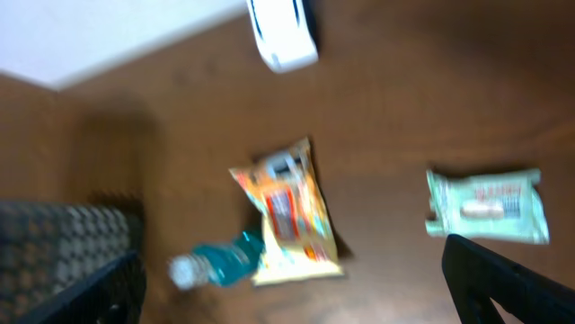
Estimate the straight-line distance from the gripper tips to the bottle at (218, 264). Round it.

Approx. 31cm.

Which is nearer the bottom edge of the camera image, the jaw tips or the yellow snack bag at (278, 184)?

The jaw tips.

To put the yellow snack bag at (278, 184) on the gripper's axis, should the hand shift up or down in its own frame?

Down.

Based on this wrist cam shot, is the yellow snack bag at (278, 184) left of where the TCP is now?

Yes.

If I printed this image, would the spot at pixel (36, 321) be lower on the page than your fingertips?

Yes.

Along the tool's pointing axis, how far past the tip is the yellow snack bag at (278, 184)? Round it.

Approx. 32cm.

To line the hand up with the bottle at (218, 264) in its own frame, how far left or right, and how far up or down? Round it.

9cm to the left, then 21cm down.

